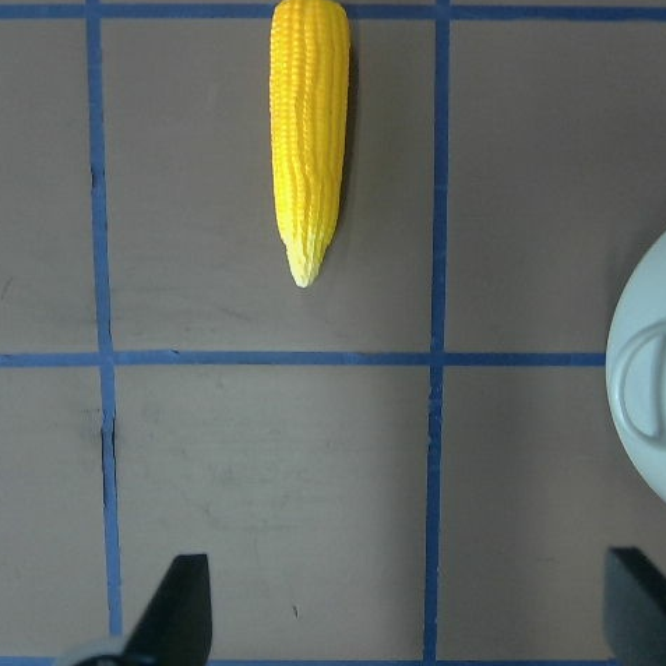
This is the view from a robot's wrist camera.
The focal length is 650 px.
Question: Compared with the jaws, is the corn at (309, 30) on the left or the right?
(A) right
(B) left
Answer: (B)

Question: I'd like the distance from the camera to the corn.
(A) 65cm
(B) 40cm
Answer: (B)

Question: What's the image-vertical offset of the corn from the gripper's line in the wrist camera?
(A) 22cm up
(B) 22cm down
Answer: (A)

